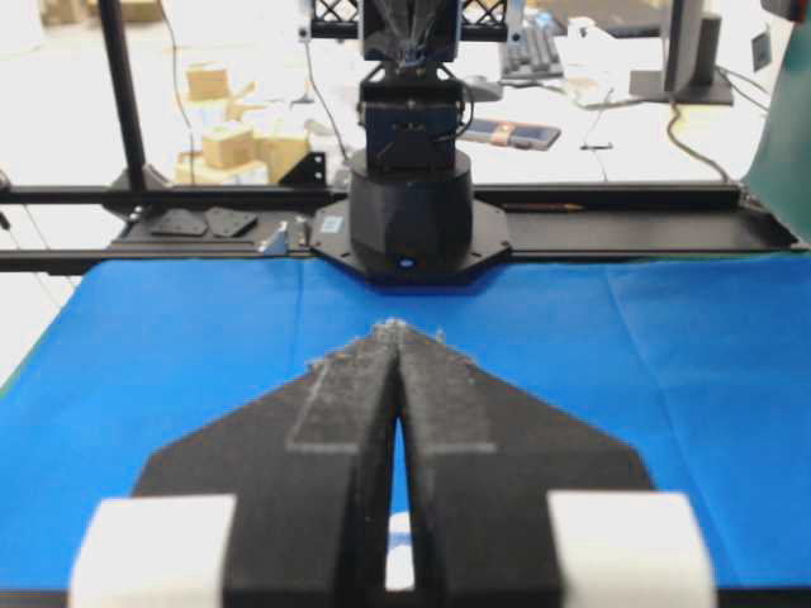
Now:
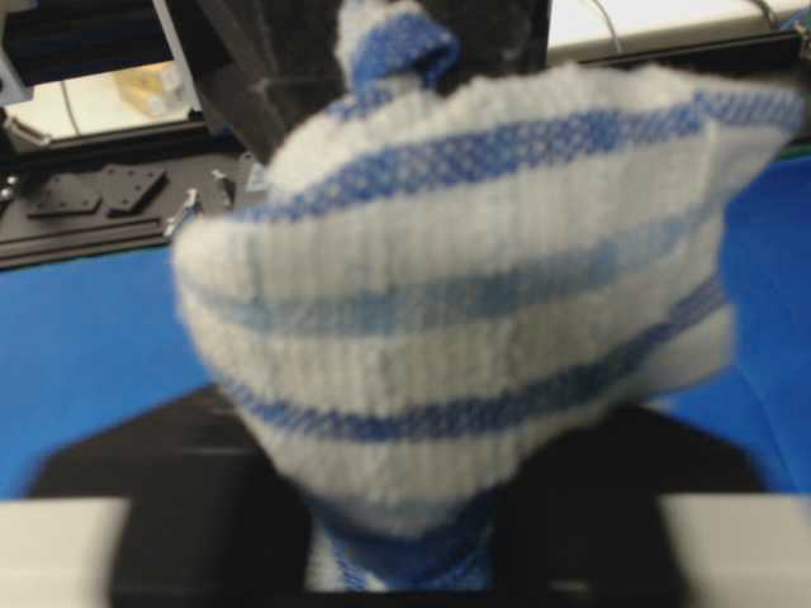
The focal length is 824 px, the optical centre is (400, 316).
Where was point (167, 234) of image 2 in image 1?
[260, 251]
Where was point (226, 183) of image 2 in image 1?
[305, 226]
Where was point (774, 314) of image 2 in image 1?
[684, 351]
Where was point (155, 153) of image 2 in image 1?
[249, 205]
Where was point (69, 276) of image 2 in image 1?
[183, 269]
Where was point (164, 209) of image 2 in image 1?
[256, 237]
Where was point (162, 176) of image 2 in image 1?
[255, 220]
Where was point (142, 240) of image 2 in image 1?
[239, 252]
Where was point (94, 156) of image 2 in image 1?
[205, 200]
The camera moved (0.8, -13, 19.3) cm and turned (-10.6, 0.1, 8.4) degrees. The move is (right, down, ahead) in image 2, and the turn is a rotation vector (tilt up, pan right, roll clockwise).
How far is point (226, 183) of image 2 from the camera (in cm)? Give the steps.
In image 1: (305, 226)
Lens distortion: small
With the camera's turn undone = (305, 226) rotated by (10.6, -0.1, -8.4) degrees = (276, 83)
Shift in y = 83 − 183 = -100 px
Pixels from centre = 83 − 316 = -233 px
Depth = (focal length × move down − pixels from centre × move ahead) ÷ shift = (824 × (-13) − (-233) × 19.3) ÷ (-100) = (-10712 − (-4496.9)) ÷ (-100) = -6215.1 ÷ (-100) = 62.2 cm
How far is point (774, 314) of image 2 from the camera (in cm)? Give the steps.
In image 1: (684, 351)
Lens distortion: small
With the camera's turn undone = (684, 351) rotated by (10.6, -0.1, -8.4) degrees = (677, 156)
Shift in y = 156 − 314 = -158 px
Pixels from centre = 156 − 316 = -160 px
Depth = (focal length × move down − pixels from centre × move ahead) ÷ shift = (824 × (-13) − (-160) × 19.3) ÷ (-158) = (-10712 − (-3088)) ÷ (-158) = -7624 ÷ (-158) = 48.3 cm
